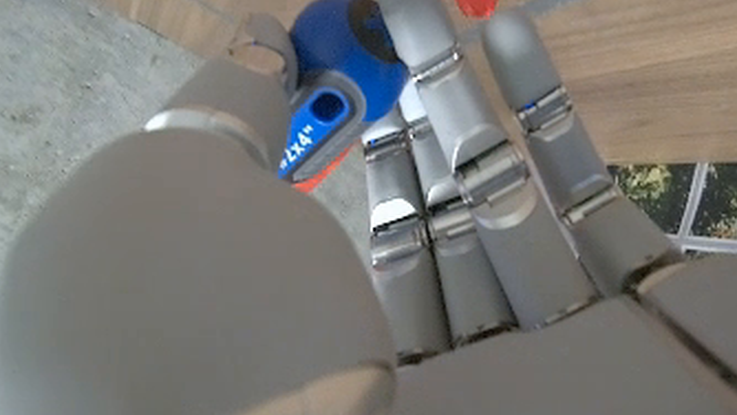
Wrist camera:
The camera sees the spot at (x=548, y=18) at a depth of fourteen inches.
Measured from the camera, the spot at (x=43, y=157) is twenty-nine inches away.
As far as I can tell, the spot at (x=175, y=67) is thirty-two inches from the camera.
In the real scene, the spot at (x=548, y=18) and the spot at (x=153, y=104) are separated by twenty-five inches, point to point.
